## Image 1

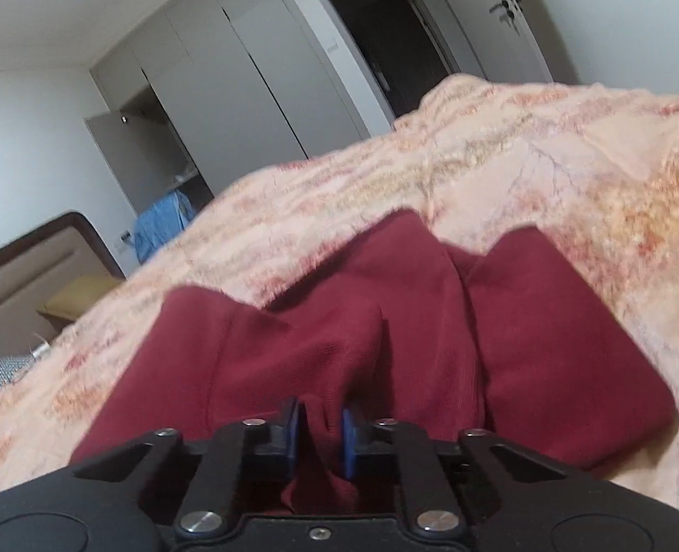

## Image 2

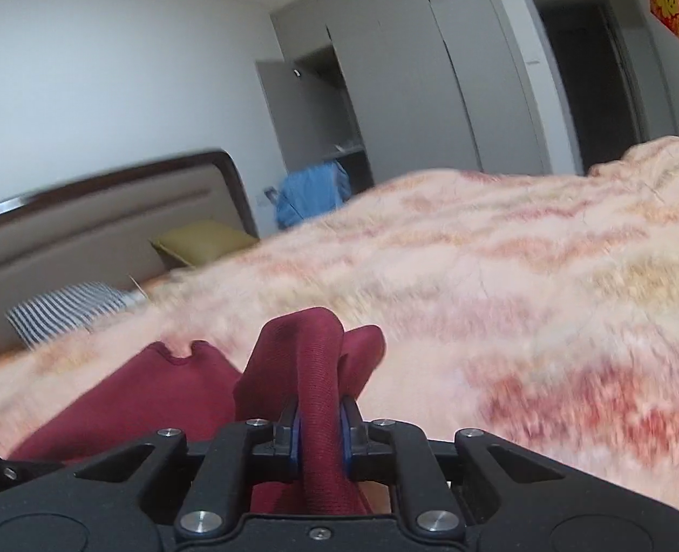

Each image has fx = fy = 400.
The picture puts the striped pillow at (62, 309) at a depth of 1.050 meters.
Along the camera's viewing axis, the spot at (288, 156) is 2.921 meters out.
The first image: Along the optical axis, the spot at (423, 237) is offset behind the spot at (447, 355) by 0.097 meters.
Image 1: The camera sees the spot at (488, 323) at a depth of 0.186 meters.
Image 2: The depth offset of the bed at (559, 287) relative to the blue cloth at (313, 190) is -2.270 meters.
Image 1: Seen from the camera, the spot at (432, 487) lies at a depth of 0.064 meters.
